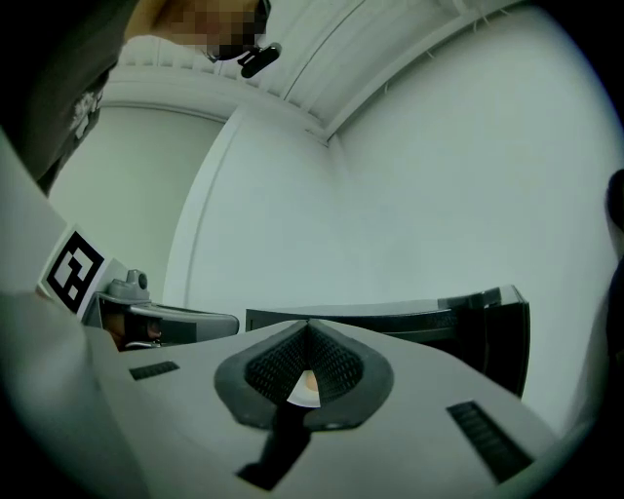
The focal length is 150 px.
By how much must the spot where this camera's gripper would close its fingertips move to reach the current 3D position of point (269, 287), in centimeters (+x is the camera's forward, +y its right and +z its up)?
(60.6, -20.6, -14.7)

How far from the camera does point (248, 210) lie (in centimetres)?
77.4

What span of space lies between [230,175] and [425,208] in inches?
45.71

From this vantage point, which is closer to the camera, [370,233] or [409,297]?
[409,297]

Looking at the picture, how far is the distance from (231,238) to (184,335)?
2.191 feet

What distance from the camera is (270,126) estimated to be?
43.65 inches

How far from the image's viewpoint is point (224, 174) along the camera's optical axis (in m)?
0.748

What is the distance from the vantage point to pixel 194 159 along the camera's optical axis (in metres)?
0.870

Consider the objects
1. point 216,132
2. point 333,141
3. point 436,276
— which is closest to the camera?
point 436,276

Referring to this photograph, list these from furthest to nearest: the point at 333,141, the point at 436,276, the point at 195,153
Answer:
1. the point at 333,141
2. the point at 195,153
3. the point at 436,276

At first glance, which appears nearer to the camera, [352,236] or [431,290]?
[431,290]

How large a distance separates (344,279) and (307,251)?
1.104 feet

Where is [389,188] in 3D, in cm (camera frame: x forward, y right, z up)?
(91.5, 53.9, 40.8)

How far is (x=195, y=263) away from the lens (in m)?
0.555

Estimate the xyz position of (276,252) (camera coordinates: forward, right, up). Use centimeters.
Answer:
(79.1, -19.4, -3.1)

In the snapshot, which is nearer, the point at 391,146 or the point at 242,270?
the point at 242,270

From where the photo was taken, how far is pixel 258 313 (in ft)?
0.767

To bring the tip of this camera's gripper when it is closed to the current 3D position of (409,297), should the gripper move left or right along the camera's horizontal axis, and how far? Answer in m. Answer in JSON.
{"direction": "right", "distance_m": 0.560}

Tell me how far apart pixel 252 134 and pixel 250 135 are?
0.088 feet

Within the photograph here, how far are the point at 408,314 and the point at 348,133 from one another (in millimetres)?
1775

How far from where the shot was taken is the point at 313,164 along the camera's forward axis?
1241 mm

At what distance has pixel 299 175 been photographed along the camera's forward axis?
3.576 feet

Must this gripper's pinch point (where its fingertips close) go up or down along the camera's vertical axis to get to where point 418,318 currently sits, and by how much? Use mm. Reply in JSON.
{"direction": "down", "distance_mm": 30}

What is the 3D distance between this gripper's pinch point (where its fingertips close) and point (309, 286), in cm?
75.0

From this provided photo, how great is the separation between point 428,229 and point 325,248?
0.643 metres

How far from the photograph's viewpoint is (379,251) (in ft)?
3.023

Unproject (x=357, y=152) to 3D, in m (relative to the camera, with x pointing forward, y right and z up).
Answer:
(1.197, 0.421, 0.879)
